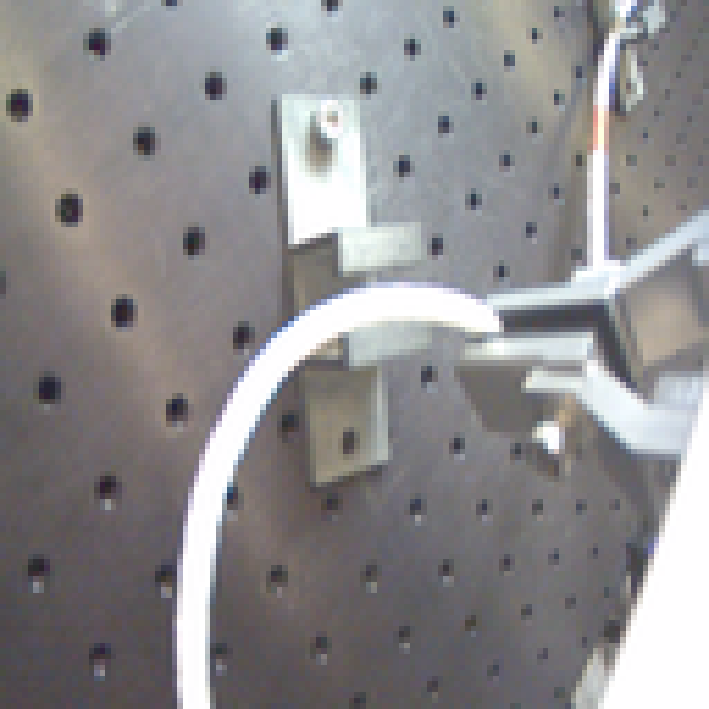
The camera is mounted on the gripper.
Question: What depth would a depth sensor at the camera report for point (462, 312) (cm)? Answer in a sentence.
Answer: Point (462, 312) has a depth from the camera of 12.5 centimeters.

Question: What's the depth to the fixture near (340, 207) (cm)? Answer in a sentence. If something is missing from the image, reply 'unknown'.
Answer: The fixture near (340, 207) has a depth from the camera of 16.7 centimeters.

Question: Between point (240, 268) and point (335, 263), how far is it (cm)? Answer in a sentence.
Answer: The 3D distance between point (335, 263) and point (240, 268) comes to 2.8 centimeters.

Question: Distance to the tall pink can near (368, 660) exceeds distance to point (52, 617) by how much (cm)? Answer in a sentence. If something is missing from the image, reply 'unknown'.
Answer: unknown

